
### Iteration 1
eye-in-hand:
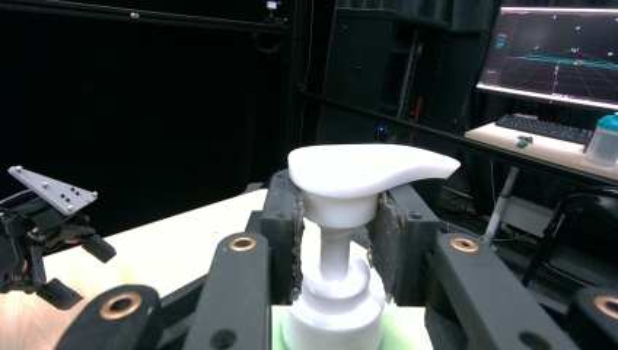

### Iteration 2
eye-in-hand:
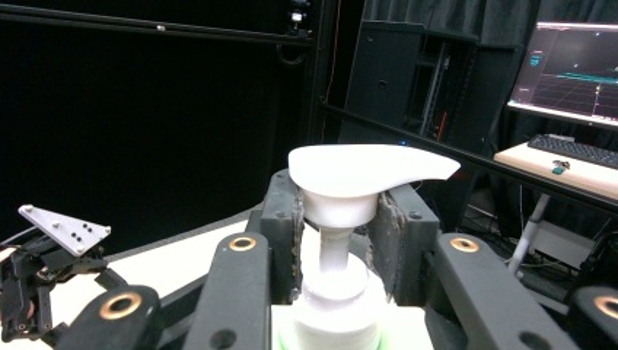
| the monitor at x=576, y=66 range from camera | 48 in |
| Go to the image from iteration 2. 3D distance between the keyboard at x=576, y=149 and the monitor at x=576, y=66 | 13 in |
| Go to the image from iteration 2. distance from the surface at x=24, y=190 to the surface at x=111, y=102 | 16 in |
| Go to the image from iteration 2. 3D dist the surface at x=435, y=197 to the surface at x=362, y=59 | 40 in |
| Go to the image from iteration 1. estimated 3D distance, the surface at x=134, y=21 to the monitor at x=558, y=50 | 63 in |
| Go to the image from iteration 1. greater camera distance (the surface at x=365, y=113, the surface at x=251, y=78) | the surface at x=251, y=78 |
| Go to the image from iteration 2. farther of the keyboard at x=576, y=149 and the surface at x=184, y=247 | the keyboard at x=576, y=149 |
